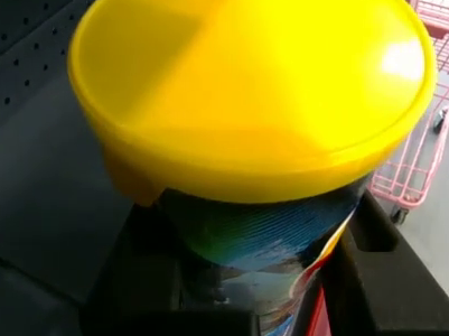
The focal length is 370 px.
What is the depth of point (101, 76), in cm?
6.5
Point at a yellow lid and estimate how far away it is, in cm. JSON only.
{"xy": [254, 74], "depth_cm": 6.4}
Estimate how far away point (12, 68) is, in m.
0.32
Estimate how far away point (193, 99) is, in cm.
6.2
